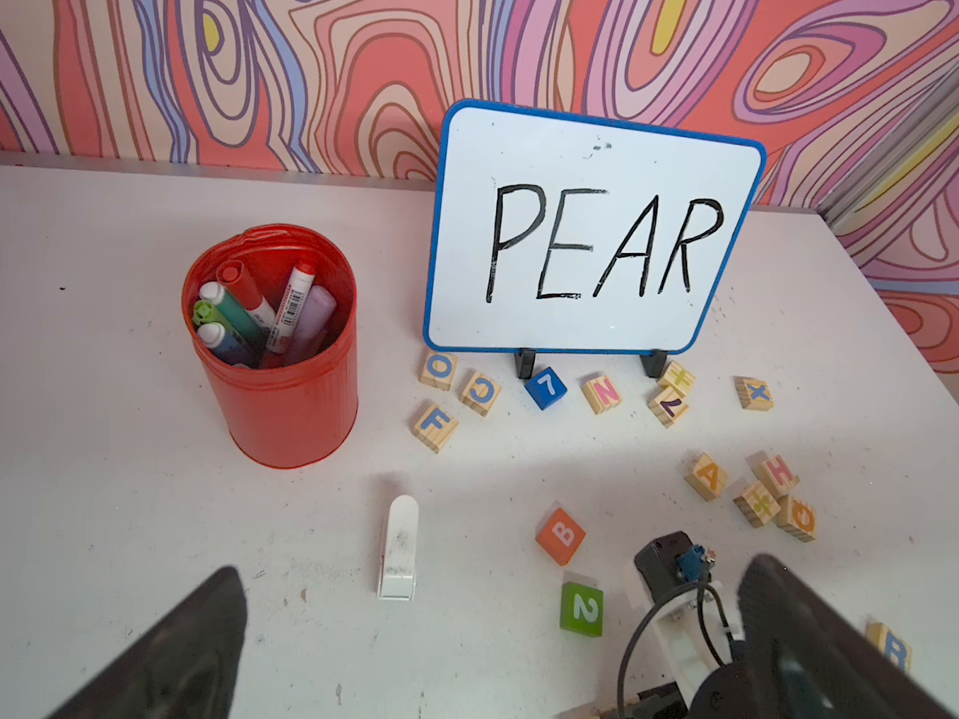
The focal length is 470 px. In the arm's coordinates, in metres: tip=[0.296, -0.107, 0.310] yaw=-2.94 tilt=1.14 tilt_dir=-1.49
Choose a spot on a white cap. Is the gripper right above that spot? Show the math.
White cap: at (210, 331)
Spot straight below the gripper: (362, 679)
Error right in the picture ≈ -0.122 m
Error up in the picture ≈ 0.153 m
Picture right, in the arm's axes = (cos(yaw), sin(yaw)) = (cos(-2.94), sin(-2.94)) = (-0.980, -0.200)
Picture up, in the arm's axes = (-sin(yaw), cos(yaw)) = (0.200, -0.980)
Move = error right × picture right + error up × picture up = -0.122 × (-0.980, -0.200) + 0.153 × (0.200, -0.980) = (0.150, -0.126) m
Goal = tip + move = (0.296, -0.107) + (0.150, -0.126) = (0.446, -0.233) m
Distance to move = √(0.150² + (-0.126)²) = 0.196 m
Lined up (within 0.02 m)? 0.196 ≥ 0.02, so no
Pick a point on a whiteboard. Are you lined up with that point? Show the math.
Whiteboard: at (581, 211)
Spot straight below the gripper: (362, 679)
Error right in the picture ≈ 0.136 m
Error up in the picture ≈ 0.313 m
Picture right, in the arm's axes = (cos(yaw), sin(yaw)) = (cos(-2.94), sin(-2.94)) = (-0.980, -0.200)
Picture up, in the arm's axes = (-sin(yaw), cos(yaw)) = (0.200, -0.980)
Move = error right × picture right + error up × picture up = 0.136 × (-0.980, -0.200) + 0.313 × (0.200, -0.980) = (-0.071, -0.334) m
Goal = tip + move = (0.296, -0.107) + (-0.071, -0.334) = (0.225, -0.441) m
Distance to move = √((-0.071)² + (-0.334)²) = 0.341 m
Lined up (within 0.02 m)? 0.341 ≥ 0.02, so no
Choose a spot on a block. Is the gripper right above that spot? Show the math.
Block: at (581, 600)
Spot straight below the gripper: (362, 679)
Error right in the picture ≈ 0.161 m
Error up in the picture ≈ 0.048 m
Picture right, in the arm's axes = (cos(yaw), sin(yaw)) = (cos(-2.94), sin(-2.94)) = (-0.980, -0.200)
Picture up, in the arm's axes = (-sin(yaw), cos(yaw)) = (0.200, -0.980)
Move = error right × picture right + error up × picture up = 0.161 × (-0.980, -0.200) + 0.048 × (0.200, -0.980) = (-0.148, -0.079) m
Goal = tip + move = (0.296, -0.107) + (-0.148, -0.079) = (0.148, -0.186) m
Distance to move = √((-0.148)² + (-0.079)²) = 0.168 m
Lined up (within 0.02 m)? 0.168 ≥ 0.02, so no
